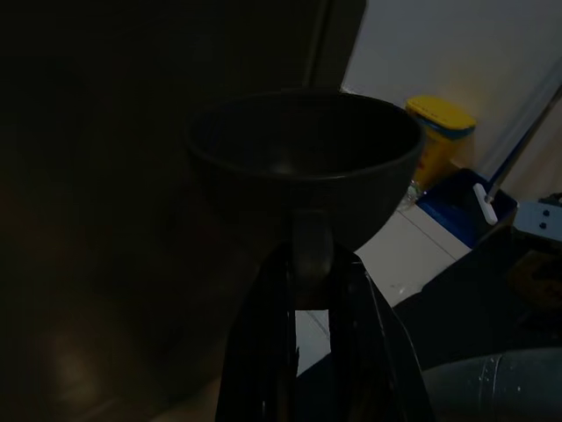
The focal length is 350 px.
Of the spot at pixel (549, 120) and the bowl at pixel (303, 158), the one farther from the camera is the spot at pixel (549, 120).
The estimated distance from the bowl at pixel (303, 158) to the spot at pixel (393, 181) is 4.5 inches.
Looking through the camera, the spot at pixel (507, 397) is about 13.8 inches away.
For the spot at pixel (356, 176) versus the spot at pixel (527, 301), closer to the camera is the spot at pixel (356, 176).
The range from the camera to the spot at pixel (393, 181) is 4.7 inches.
The spot at pixel (333, 216) appears at a camera distance of 4.4 inches.
Measured in 3D, the distance from the spot at pixel (356, 176) to the spot at pixel (507, 397) is 14.9 inches.
